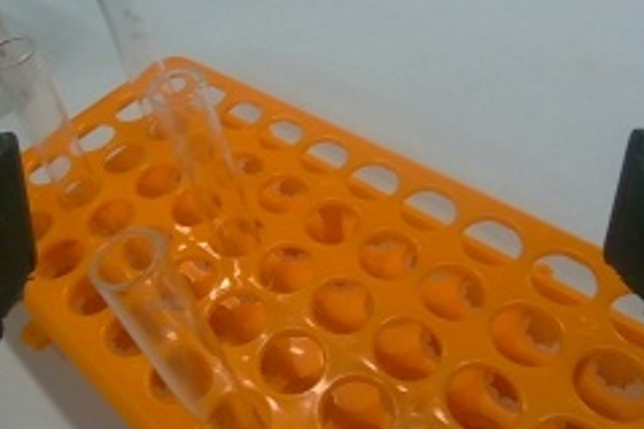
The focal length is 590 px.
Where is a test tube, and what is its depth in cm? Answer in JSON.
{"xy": [14, 58], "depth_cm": 17.7}
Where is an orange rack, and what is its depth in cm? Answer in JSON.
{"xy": [443, 344], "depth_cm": 15.9}
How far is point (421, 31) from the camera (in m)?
0.349
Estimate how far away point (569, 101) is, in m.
0.285
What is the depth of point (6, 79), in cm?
17.7
